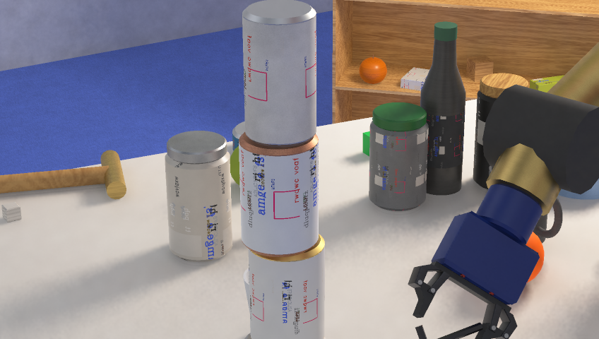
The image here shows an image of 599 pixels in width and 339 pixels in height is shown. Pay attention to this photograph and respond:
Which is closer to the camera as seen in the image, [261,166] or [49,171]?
[261,166]

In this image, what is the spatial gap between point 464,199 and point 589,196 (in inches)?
6.58

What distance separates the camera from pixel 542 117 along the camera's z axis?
1.291m

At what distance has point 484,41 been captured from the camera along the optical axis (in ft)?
11.564

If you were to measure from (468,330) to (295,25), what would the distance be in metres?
0.351

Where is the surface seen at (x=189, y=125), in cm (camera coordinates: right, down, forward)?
(-32.4, -13.0, 388.9)

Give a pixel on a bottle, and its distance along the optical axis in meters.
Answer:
(444, 114), 1.738 meters

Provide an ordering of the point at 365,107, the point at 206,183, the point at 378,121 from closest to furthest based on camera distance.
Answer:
1. the point at 206,183
2. the point at 378,121
3. the point at 365,107

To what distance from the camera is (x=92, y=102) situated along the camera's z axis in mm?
4063

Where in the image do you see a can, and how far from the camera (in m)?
[279,197], 1.209 m

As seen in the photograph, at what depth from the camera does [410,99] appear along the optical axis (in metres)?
3.644

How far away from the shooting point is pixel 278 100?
117.6cm

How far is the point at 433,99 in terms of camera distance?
173.4 centimetres

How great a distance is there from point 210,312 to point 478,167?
48.2cm

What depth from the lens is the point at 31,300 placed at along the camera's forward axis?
1.531 meters

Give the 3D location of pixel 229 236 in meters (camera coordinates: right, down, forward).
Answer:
(-0.086, 0.083, 1.624)

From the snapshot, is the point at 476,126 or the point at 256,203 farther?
the point at 476,126

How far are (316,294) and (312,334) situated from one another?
0.043 m

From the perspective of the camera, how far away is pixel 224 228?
1607 millimetres
